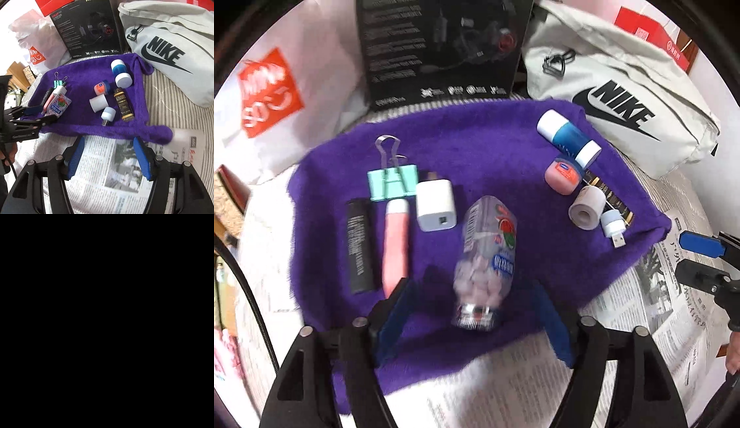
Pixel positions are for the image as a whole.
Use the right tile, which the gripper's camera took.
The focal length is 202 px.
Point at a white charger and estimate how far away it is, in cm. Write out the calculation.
Pixel: (434, 205)
Endpoints: (416, 204), (453, 199)
Apparent size = √((453 - 416)² + (204 - 199)²) = 37 px
Physical size ≈ 2.7 cm
Depth = focal length · physical size / apparent size = 202 · 2.7 / 37 = 14.7 cm
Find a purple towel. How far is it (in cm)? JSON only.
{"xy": [494, 157], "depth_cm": 19.6}
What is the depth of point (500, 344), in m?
0.120
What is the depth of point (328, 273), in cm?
12.6
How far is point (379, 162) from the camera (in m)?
0.177
